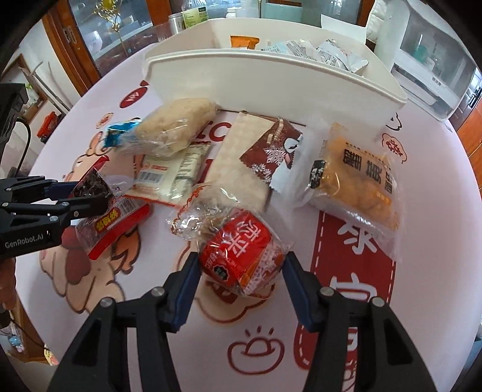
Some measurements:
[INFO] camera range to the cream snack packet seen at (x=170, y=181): 6 inches
